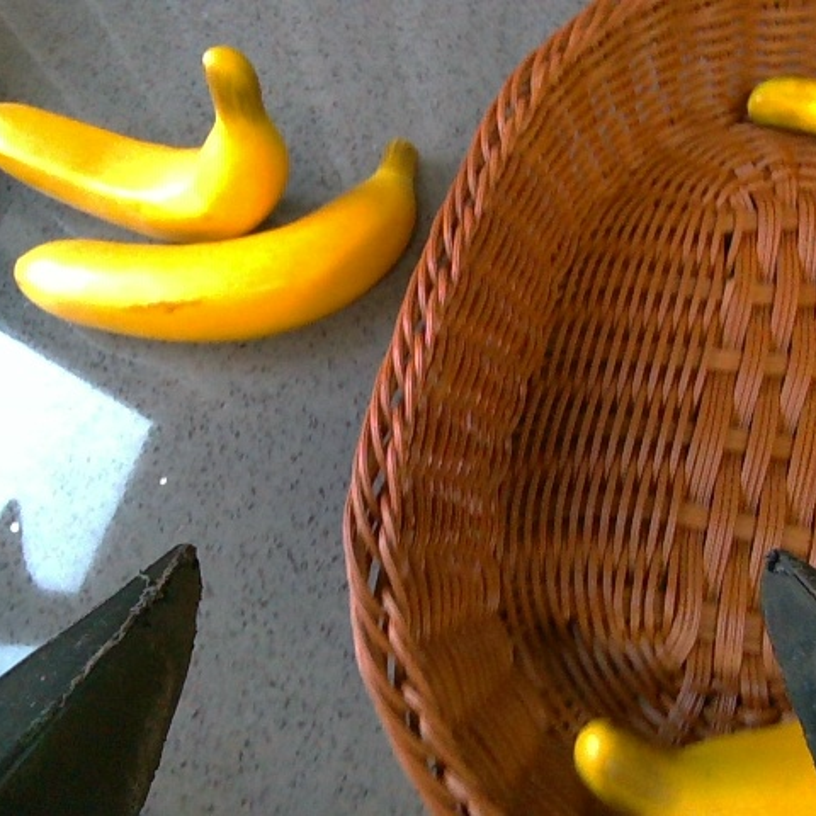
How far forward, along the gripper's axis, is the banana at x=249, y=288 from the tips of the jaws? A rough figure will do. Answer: About 18 cm.
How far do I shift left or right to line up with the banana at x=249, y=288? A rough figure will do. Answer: Should be 8 cm to the left.
